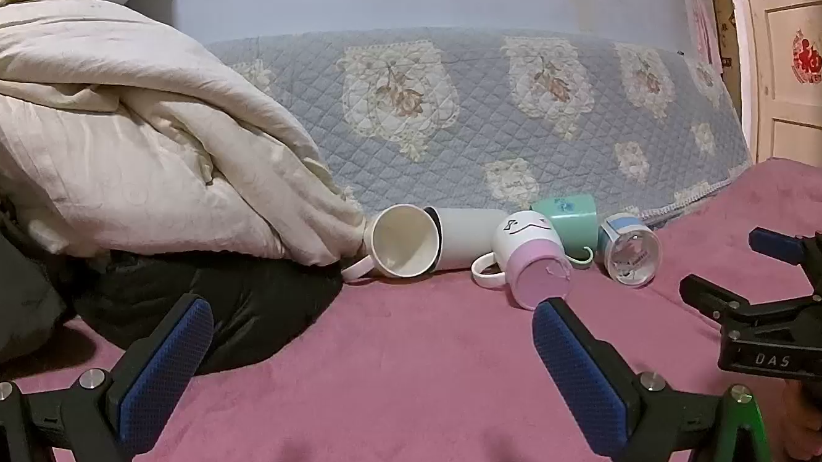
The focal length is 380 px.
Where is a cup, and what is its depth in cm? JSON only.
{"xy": [400, 237], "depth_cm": 42.6}
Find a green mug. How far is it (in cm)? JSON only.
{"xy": [572, 214], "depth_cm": 44.2}
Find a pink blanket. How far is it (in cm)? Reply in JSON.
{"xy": [410, 440], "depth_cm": 18.3}
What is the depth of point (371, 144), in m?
0.584
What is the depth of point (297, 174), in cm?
36.4
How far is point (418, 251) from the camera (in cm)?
42.9
